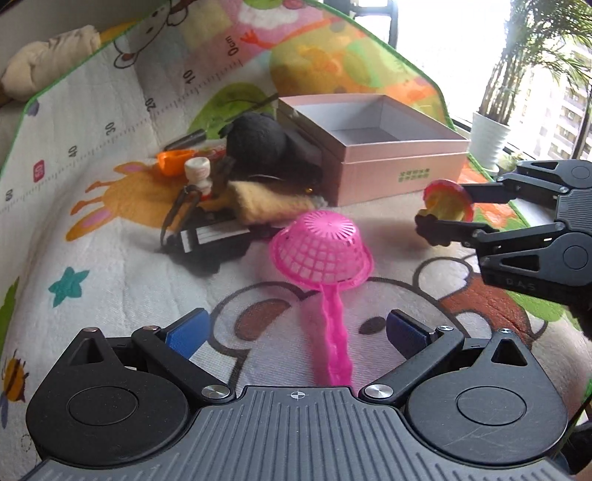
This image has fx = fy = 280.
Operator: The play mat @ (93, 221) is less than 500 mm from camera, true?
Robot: yes
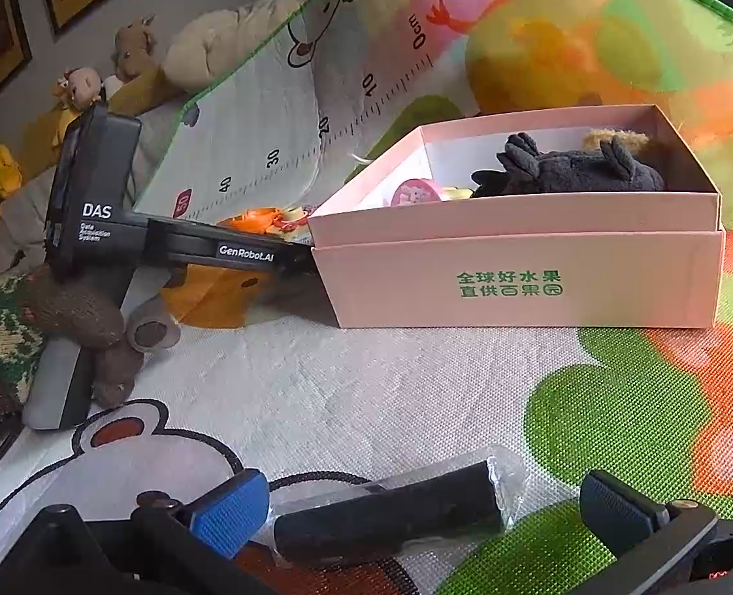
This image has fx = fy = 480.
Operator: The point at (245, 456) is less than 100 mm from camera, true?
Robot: no
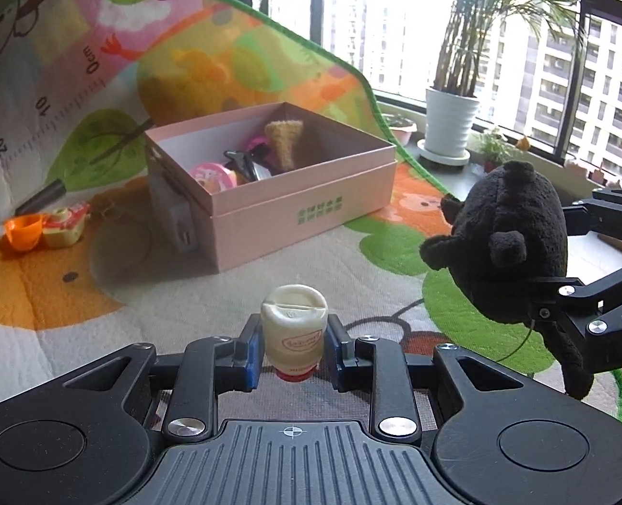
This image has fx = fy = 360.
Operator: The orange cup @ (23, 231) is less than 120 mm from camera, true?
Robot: no
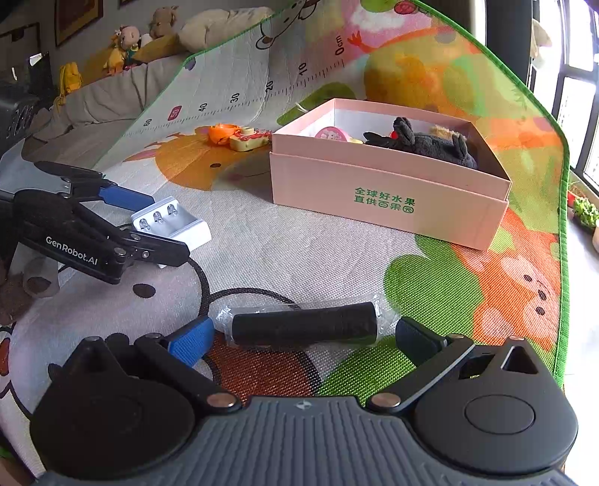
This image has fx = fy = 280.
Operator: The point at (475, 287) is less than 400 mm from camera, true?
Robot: yes
